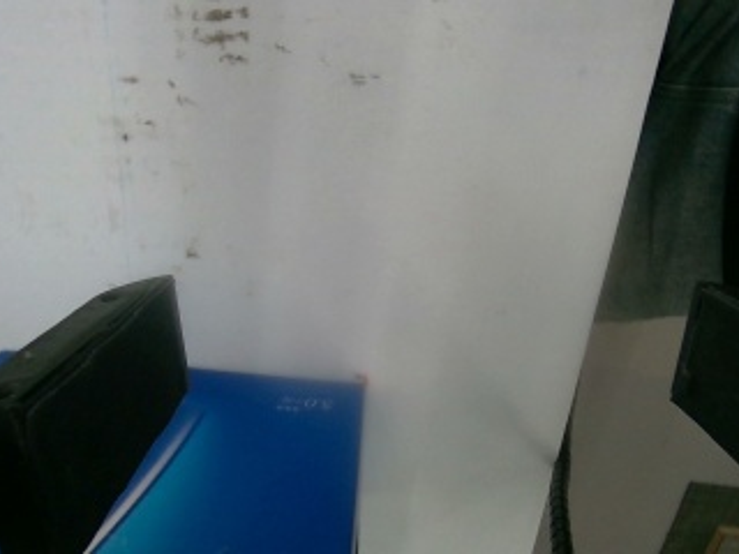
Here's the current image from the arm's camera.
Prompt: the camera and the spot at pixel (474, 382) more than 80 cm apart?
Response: no

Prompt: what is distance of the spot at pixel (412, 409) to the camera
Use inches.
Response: 13.5

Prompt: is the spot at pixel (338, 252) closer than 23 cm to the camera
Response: no

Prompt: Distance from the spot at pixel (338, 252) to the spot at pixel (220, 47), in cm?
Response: 13.1

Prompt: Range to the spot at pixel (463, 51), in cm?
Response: 27.0

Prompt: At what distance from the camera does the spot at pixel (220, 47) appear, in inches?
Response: 10.7

